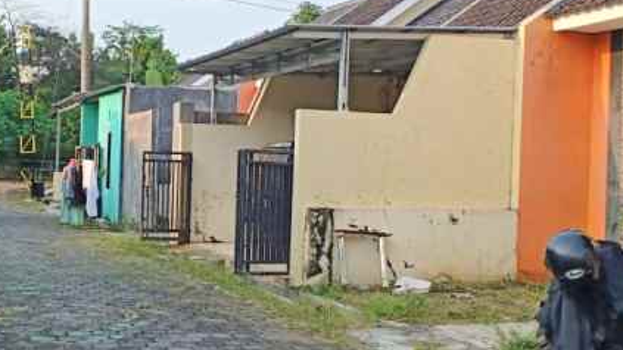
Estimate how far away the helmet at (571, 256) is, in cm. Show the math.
Opposite edges: (572, 228), (572, 284)
Actual size ~ 29.6 cm
Size in the image = 284 - 228 = 56 px
Focal length ~ 950 px
Depth = focal length * actual size / size in the image = 950 * 29.6 / 56 = 502.1 cm
